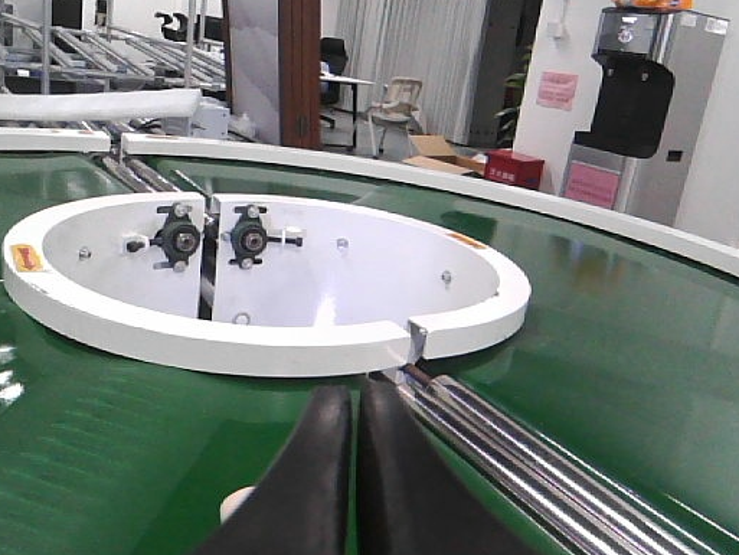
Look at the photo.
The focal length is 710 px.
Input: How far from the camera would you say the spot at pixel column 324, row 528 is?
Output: 7.7 cm
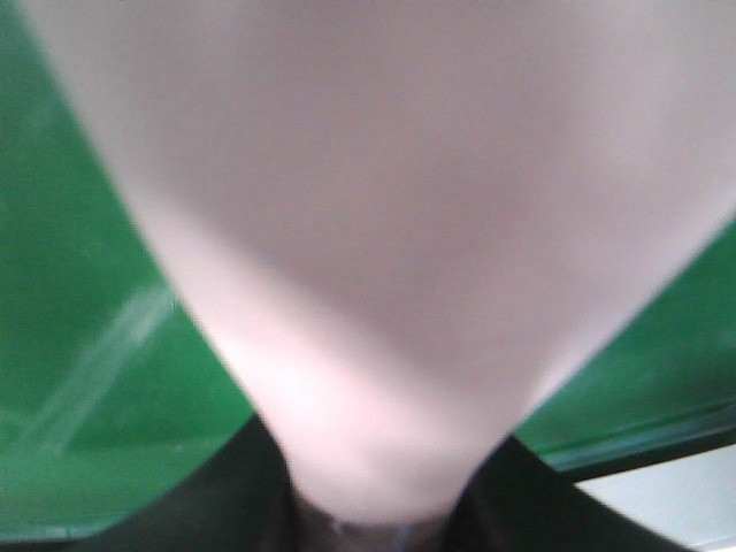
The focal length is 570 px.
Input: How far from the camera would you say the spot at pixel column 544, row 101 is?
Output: 9.1 cm
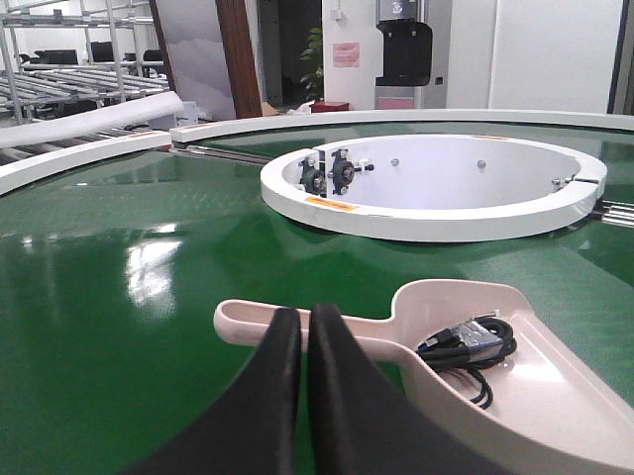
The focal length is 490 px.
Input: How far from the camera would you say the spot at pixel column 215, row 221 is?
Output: 74.3 cm
